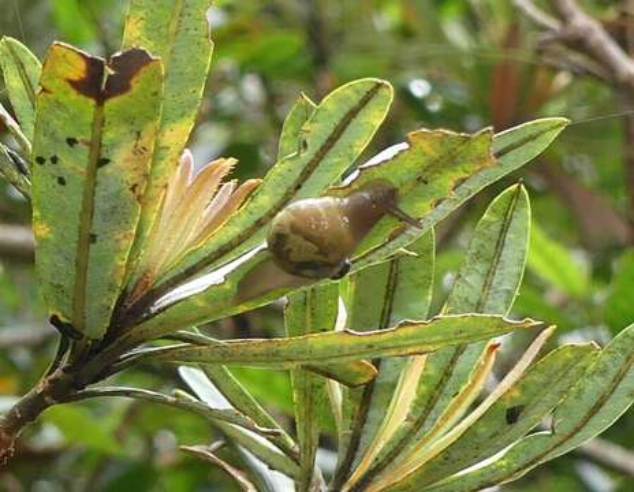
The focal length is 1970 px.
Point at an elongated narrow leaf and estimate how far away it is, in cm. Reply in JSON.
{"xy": [279, 282], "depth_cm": 33.6}
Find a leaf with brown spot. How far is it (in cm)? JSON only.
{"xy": [88, 186], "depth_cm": 33.2}
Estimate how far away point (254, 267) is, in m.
0.335
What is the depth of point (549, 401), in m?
0.377
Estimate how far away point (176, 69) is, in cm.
34.7
